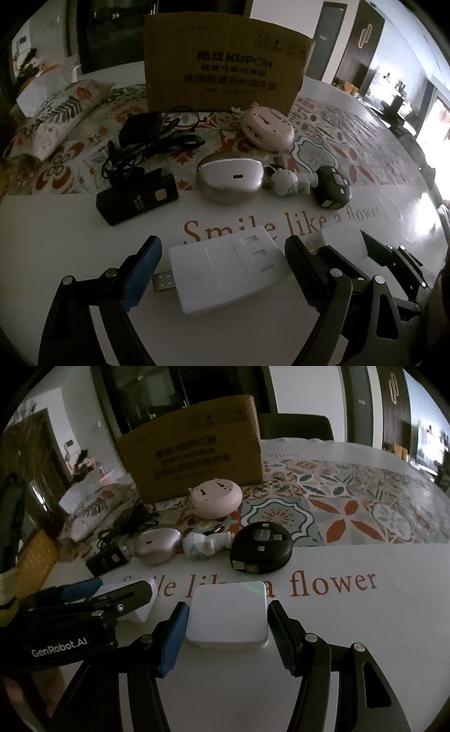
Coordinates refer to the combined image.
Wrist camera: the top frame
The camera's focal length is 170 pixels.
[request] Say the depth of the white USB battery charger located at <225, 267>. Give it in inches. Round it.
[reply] 4 in
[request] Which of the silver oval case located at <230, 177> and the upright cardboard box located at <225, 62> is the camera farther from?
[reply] The upright cardboard box
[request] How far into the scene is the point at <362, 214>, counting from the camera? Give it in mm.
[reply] 173 mm
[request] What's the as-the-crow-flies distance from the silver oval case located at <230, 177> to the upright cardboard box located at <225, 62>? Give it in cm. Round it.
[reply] 16 cm
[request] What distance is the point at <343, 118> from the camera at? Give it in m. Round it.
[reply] 0.35 m
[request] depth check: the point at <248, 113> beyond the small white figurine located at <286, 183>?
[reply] Yep
